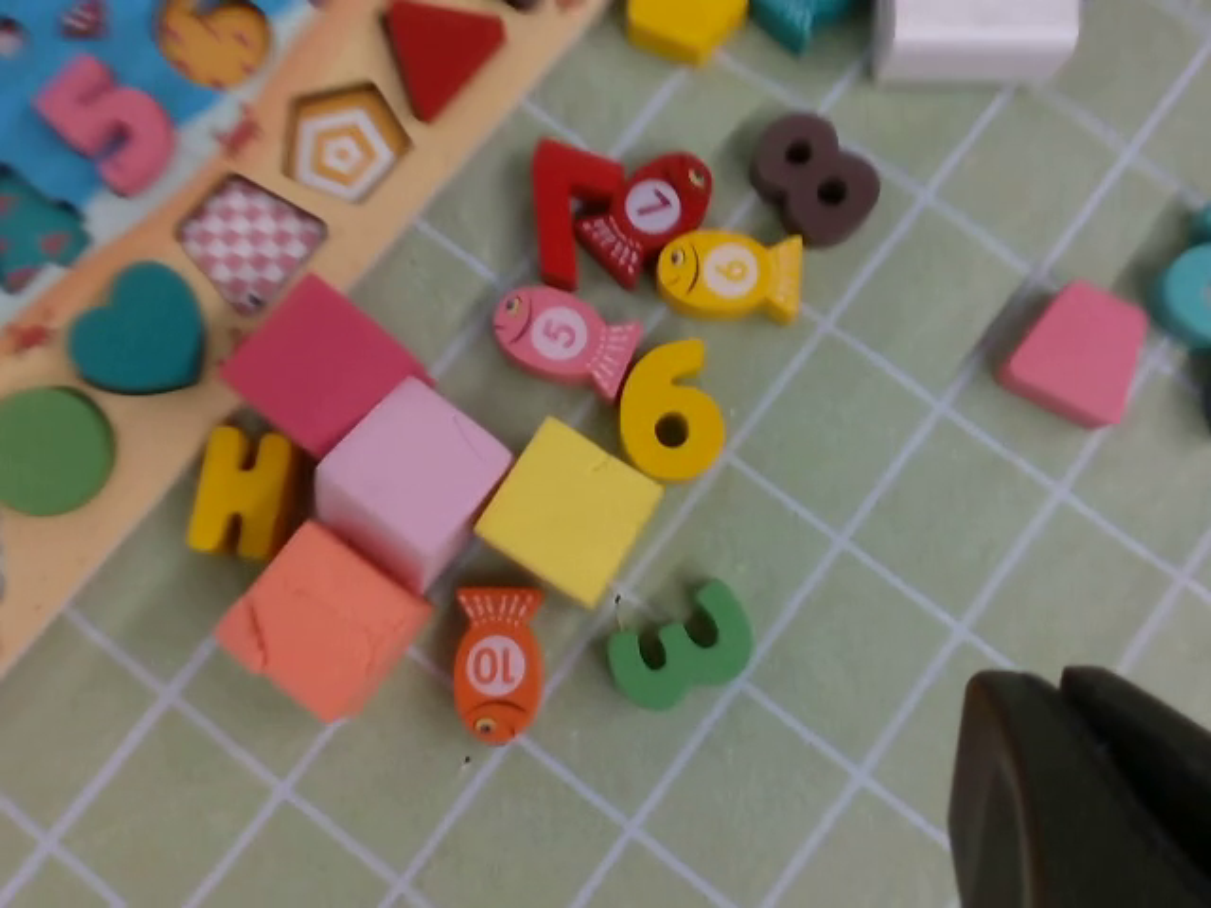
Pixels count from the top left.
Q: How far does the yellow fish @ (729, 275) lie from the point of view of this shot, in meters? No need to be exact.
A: 0.32 m
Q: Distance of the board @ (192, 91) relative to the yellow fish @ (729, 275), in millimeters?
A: 164 mm
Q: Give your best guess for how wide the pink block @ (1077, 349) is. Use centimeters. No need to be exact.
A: 3 cm
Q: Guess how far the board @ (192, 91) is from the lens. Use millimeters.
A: 334 mm
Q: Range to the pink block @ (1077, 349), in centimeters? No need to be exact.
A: 32 cm
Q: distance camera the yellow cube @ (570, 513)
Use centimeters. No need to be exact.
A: 29 cm
